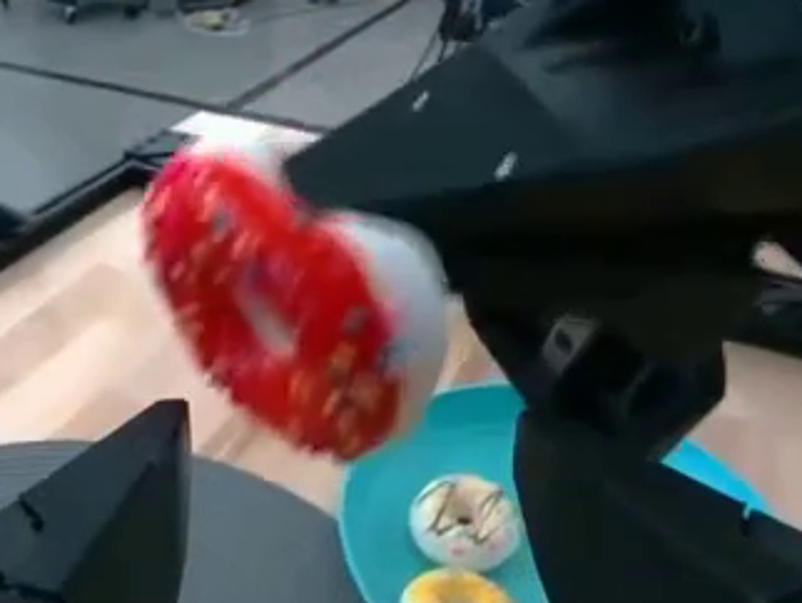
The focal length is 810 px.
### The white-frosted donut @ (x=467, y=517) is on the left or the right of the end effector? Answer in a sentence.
To grasp the white-frosted donut @ (x=467, y=517), the jaws have to slide right.

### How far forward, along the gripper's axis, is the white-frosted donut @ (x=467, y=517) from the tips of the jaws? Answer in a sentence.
The forward offset of the white-frosted donut @ (x=467, y=517) from the gripper's fingertips along the gripper's axis is 21.0 centimeters.

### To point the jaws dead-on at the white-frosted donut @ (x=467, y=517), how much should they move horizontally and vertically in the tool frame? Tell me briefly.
Move 6.8 centimeters to the right and 16.0 centimeters down.

